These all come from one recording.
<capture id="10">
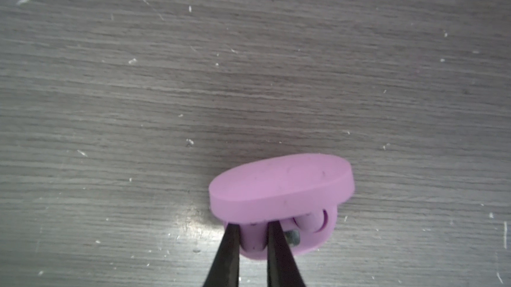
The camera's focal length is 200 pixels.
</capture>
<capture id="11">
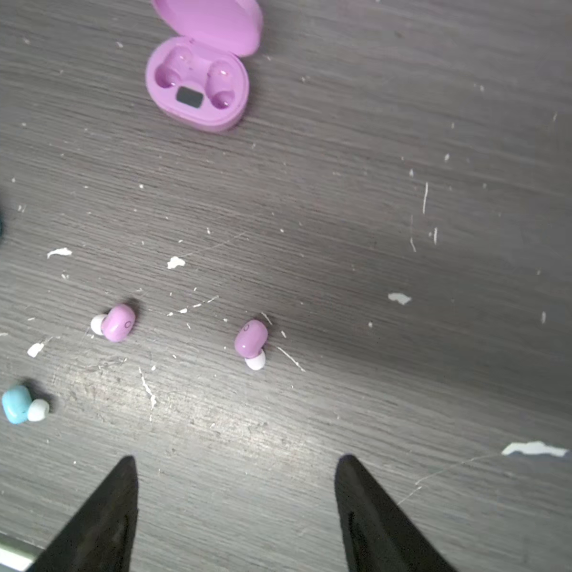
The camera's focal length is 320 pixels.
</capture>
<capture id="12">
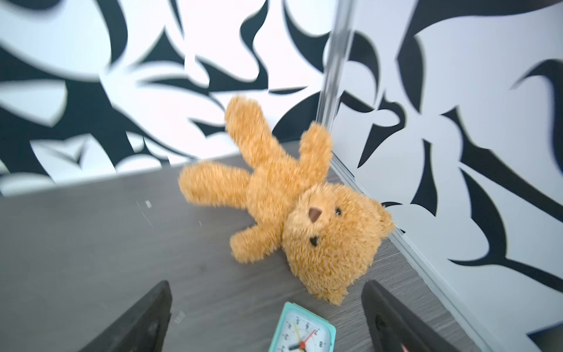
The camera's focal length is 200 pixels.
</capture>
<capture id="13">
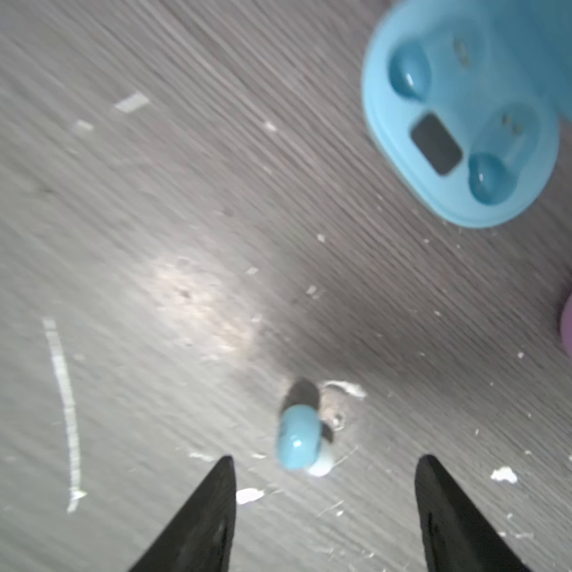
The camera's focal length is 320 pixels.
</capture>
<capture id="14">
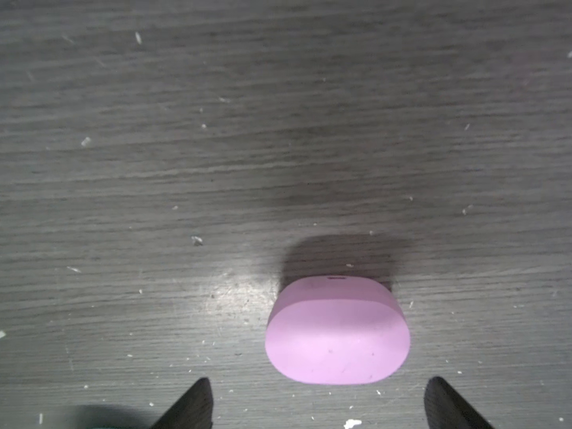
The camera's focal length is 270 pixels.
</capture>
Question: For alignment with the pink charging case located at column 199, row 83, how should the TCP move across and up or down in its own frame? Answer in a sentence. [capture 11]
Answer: In the wrist camera view, aligning the jaws with the pink charging case located at column 199, row 83 takes a move of 2.7 cm left and 10.4 cm up.

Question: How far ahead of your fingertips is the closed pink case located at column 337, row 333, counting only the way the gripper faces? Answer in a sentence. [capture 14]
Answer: The approach depth from the fingertips to the closed pink case located at column 337, row 333 is about 1.5 cm.

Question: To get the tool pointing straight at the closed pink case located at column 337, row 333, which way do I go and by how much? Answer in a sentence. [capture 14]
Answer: The alignment correction needed for the closed pink case located at column 337, row 333 in the gripper frame is 0.4 cm right and 1.1 cm up.

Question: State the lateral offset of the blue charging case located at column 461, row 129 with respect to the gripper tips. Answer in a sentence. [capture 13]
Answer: In the left-right direction, the blue charging case located at column 461, row 129 is displaced from the claw by 3.4 cm right.

